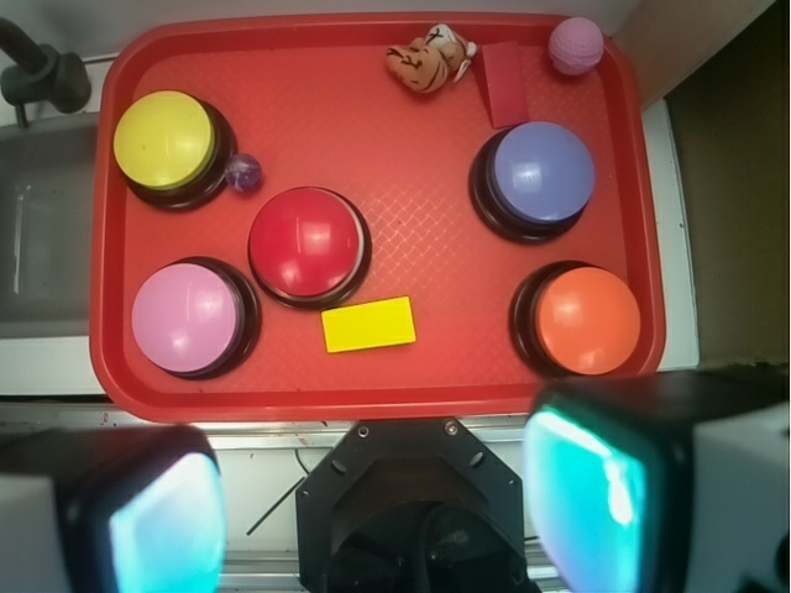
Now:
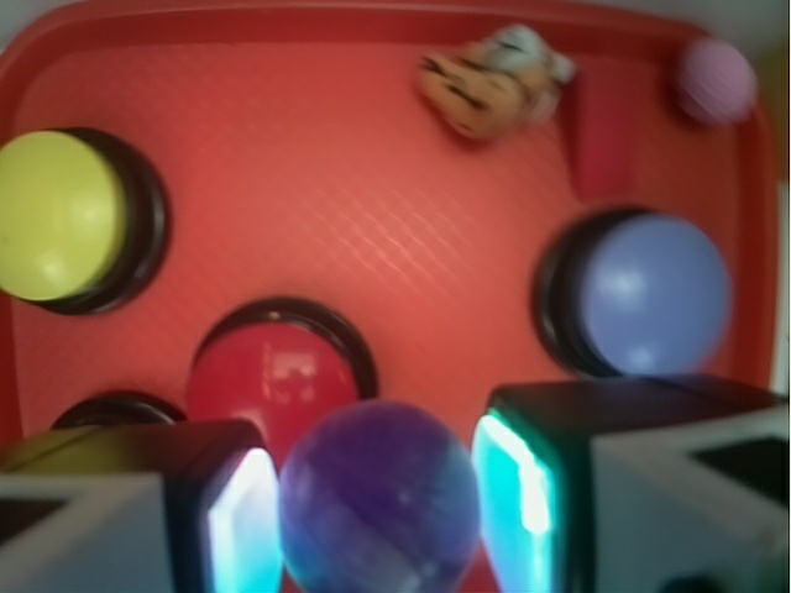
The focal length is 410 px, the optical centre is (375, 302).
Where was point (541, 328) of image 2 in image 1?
[476, 204]
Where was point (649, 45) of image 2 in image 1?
[529, 33]
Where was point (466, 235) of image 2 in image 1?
[423, 152]
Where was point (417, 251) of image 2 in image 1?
[392, 163]
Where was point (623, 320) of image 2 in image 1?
[520, 181]
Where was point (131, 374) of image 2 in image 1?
[206, 249]
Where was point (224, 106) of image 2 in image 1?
[270, 84]
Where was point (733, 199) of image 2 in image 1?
[604, 124]
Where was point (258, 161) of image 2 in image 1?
[292, 114]
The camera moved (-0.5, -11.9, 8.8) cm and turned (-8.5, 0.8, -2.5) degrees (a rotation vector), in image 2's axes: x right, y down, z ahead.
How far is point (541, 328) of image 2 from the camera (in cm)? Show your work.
Same point in image 1: (476, 204)
Lens distortion: small
With the camera's turn undone = (476, 204) rotated by (8.5, -0.8, 2.5) degrees = (480, 142)
Disparity in y = 142 − 328 = -186 px
Pixels from centre = 142 − 302 = -160 px
Depth = (focal length × move down − pixels from centre × move ahead) / disparity = (410 × (-11.9) − (-160) × 8.8) / (-186) = (-4879 − (-1408)) / (-186) = -3471 / (-186) = 18.7 cm
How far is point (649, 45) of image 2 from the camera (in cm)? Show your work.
Same point in image 1: (529, 33)
Lens distortion: too large to triangulate
Estimated depth ≈ 17.3 cm
